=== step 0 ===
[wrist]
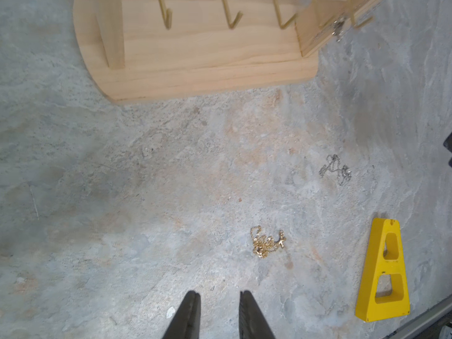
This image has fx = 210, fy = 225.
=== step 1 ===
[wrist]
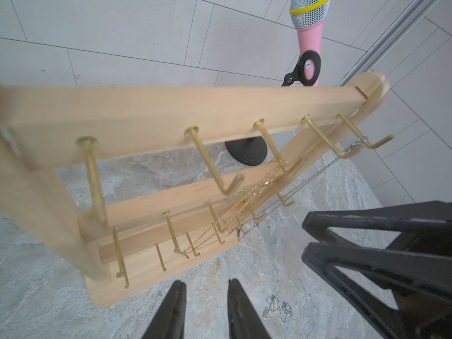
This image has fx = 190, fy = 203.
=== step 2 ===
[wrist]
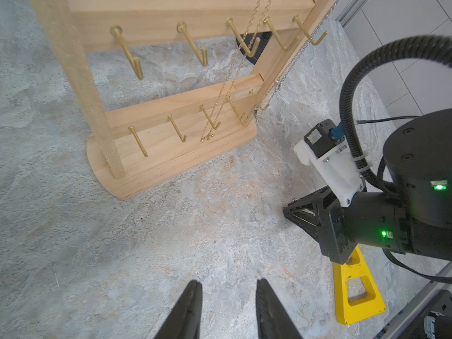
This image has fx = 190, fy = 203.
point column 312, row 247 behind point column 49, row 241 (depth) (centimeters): 11
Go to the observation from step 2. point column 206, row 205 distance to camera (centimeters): 27
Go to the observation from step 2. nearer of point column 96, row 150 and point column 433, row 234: point column 433, row 234
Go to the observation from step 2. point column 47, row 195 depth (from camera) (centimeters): 21
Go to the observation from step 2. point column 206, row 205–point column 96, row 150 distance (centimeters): 15
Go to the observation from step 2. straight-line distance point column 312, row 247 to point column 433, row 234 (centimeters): 16
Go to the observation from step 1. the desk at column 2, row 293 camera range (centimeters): 19
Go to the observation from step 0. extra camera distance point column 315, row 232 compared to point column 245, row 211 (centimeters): 4
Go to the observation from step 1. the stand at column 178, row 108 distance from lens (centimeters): 7
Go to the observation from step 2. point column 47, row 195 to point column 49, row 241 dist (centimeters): 5
